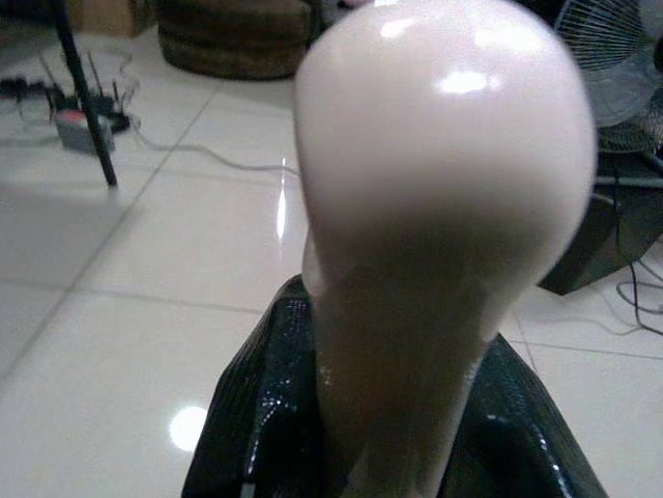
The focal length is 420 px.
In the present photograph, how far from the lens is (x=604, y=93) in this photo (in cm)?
83.6

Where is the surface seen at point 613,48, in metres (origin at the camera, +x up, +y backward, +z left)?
(0.382, -0.797, -0.530)

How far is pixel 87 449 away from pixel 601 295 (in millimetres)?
1188

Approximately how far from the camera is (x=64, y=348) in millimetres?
823

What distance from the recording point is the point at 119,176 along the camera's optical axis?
48.48 inches

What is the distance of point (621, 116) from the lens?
0.85 metres

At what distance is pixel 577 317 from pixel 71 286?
3.850 ft

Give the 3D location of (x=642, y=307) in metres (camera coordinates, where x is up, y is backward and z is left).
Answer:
(-0.148, -1.067, -0.783)

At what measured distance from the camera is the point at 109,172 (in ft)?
3.82

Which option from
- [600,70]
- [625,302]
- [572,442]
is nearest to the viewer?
[572,442]

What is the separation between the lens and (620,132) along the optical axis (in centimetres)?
87.8

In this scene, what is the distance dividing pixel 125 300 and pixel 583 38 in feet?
3.49

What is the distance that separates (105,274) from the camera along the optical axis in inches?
37.72

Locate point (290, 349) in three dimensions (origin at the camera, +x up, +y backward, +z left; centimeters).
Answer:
(-1.4, -6.0, 0.6)

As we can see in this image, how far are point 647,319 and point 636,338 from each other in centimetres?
9.0

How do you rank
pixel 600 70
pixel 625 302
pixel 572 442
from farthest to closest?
pixel 625 302 > pixel 600 70 > pixel 572 442

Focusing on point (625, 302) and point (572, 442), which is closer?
point (572, 442)

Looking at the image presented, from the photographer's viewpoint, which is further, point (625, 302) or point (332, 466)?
point (625, 302)

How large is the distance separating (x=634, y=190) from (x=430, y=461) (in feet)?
3.58

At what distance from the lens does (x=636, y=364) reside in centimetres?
93.1

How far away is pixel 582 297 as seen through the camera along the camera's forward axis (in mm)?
1073

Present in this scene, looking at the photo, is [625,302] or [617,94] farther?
[625,302]

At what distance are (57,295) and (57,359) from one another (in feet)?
0.54
